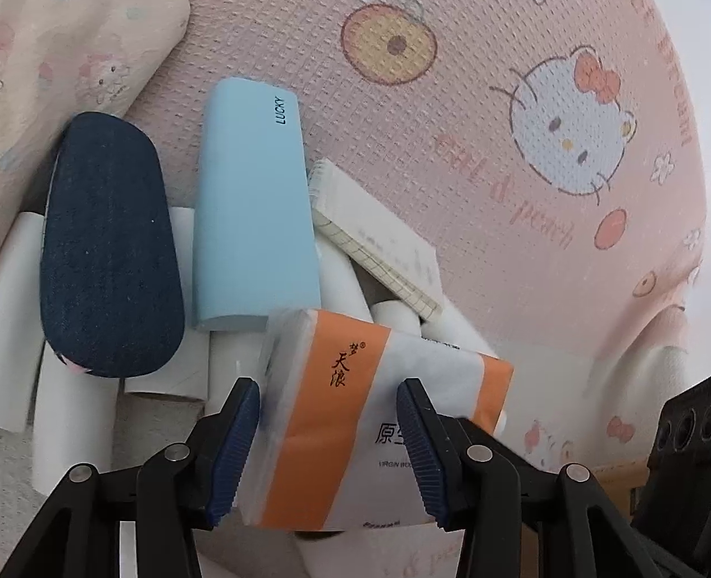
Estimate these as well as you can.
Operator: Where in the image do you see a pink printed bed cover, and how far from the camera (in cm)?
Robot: <453, 94>, 22.3 cm
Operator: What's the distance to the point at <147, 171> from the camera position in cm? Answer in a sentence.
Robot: I'd estimate 13.6 cm.
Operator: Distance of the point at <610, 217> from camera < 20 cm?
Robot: No
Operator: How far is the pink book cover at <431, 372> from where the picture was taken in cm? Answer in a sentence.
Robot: I can't answer that: there isn't a pink book cover in the photo.
